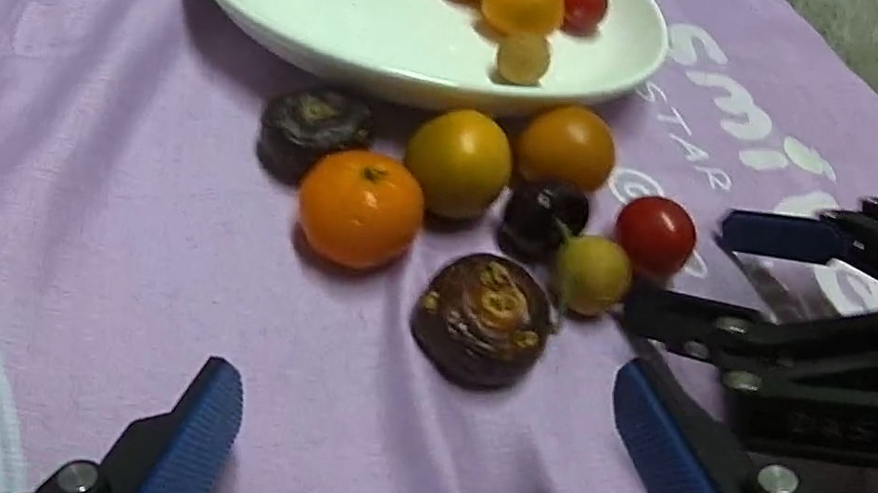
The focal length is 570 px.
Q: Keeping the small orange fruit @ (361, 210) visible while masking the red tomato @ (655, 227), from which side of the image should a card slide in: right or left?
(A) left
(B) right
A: B
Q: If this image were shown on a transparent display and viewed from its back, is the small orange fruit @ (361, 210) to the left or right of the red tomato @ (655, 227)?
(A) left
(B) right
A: B
